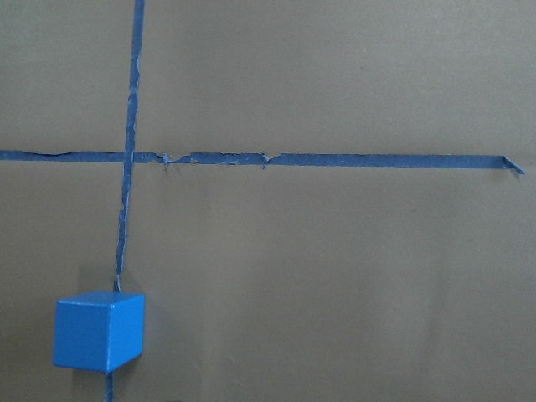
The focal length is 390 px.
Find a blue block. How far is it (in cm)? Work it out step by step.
Position in the image: (99, 324)
Edge pixels: (55, 329), (142, 334)
Span in the image = √((142 - 55)² + (334 - 329)²) = 87 px
Real span ≈ 6.5 cm
Distance from the camera = focal length · real span / span in the image = 390 · 6.5 / 87 = 29.1 cm
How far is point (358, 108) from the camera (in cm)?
31.0
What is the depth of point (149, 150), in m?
0.345
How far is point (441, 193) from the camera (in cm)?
29.2
